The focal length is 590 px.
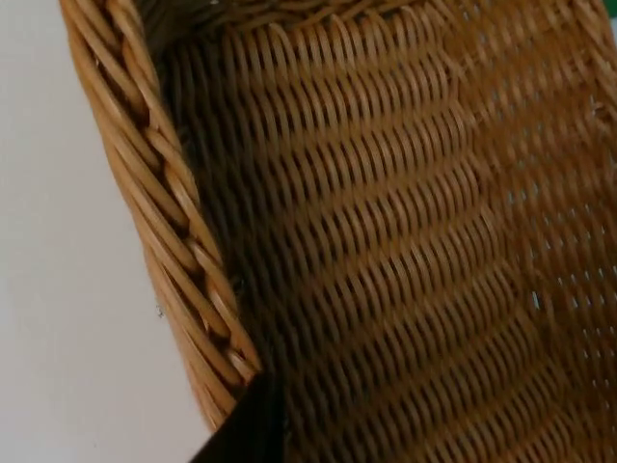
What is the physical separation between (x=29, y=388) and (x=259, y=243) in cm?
8.6

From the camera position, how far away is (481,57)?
0.252 metres

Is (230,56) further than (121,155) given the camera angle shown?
Yes

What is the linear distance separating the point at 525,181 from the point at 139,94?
0.597 feet

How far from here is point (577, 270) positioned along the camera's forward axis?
0.826 feet

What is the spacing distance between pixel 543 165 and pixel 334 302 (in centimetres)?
10.8

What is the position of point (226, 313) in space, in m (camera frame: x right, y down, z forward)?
(-0.018, 0.015, 0.122)

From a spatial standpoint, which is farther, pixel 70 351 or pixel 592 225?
pixel 592 225

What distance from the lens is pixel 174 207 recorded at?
0.409ft

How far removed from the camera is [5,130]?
7.25 inches

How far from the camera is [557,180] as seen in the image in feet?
0.818

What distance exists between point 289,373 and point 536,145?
0.460 ft

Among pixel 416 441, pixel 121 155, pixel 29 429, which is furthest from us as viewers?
pixel 416 441

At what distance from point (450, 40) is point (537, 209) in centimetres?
8.1

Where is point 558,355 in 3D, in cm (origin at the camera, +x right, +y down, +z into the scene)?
(10.9, 5.0, 26.5)

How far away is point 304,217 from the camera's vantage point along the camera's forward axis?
22.3cm

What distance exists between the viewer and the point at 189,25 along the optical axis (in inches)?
8.22

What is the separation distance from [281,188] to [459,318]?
0.320 feet

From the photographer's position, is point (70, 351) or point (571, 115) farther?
point (571, 115)

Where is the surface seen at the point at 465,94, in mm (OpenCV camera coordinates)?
(66, -64, 257)

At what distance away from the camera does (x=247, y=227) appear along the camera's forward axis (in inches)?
8.38

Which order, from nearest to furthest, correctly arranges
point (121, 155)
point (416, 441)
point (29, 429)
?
point (121, 155), point (29, 429), point (416, 441)

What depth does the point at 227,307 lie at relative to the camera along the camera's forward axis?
12.3 centimetres
